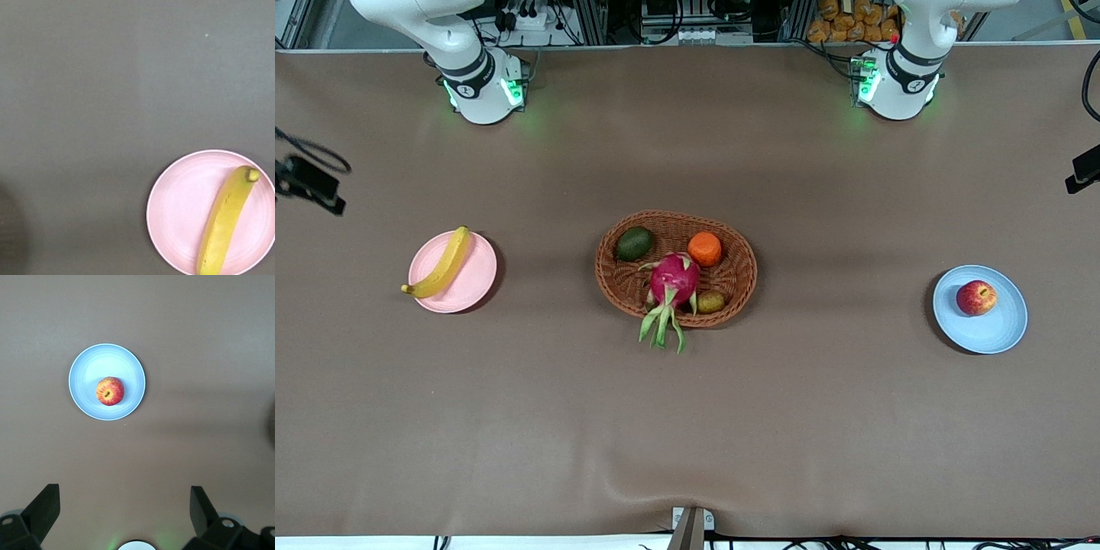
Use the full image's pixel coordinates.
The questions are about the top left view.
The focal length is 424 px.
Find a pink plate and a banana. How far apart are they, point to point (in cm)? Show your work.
Pink plate: pixel (180, 211), depth ≈ 64.3 cm
Banana: pixel (222, 227), depth ≈ 60.7 cm
Difference across the image ≈ 6.3 cm
Depth difference = 64.3 - 60.7 = 3.6 cm
Distance = √(difference across the image² + depth difference²) = √(6.3² + 3.6²) = 7.3 cm
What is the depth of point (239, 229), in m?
0.64
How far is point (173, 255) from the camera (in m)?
0.65
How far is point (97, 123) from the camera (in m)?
0.64
